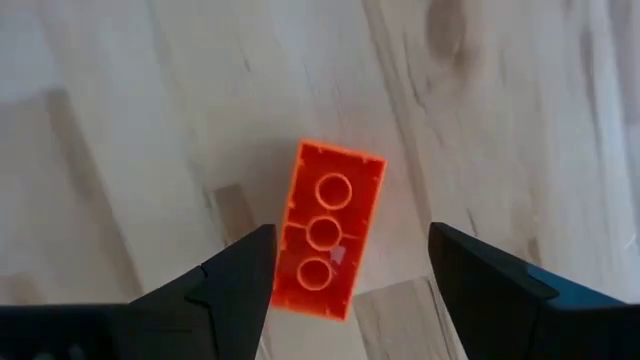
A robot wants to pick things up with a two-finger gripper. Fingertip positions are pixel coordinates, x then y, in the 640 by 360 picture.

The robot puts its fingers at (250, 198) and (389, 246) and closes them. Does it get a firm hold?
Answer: Yes

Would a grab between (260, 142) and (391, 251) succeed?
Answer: Yes

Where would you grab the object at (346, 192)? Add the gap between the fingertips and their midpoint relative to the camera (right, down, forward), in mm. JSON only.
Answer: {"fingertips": [[257, 206], [385, 234]], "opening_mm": 54, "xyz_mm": [-1, 17, 134]}

